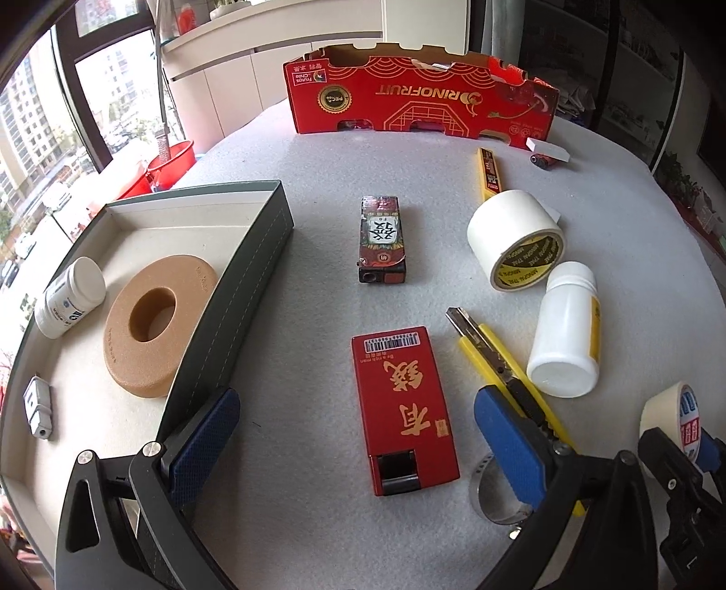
What distance is the point at (271, 358) from the camera at, in cm?

about 12.5 cm

What distance is the point at (179, 128) from the camera at, in cm?

about 110.3 cm

What distance is the point at (559, 383) from the camera at, in cm?

about 9.4 cm

What distance is the point at (380, 79) from the camera at, in cm?

about 19.9 cm

What distance is the point at (364, 276) from the camera at, in cm?

about 13.7 cm

What distance is the point at (238, 461) from the camera at, in cm?

about 10.0 cm

depth from camera for the point at (497, 287)
I need it in cm.

about 13.1 cm

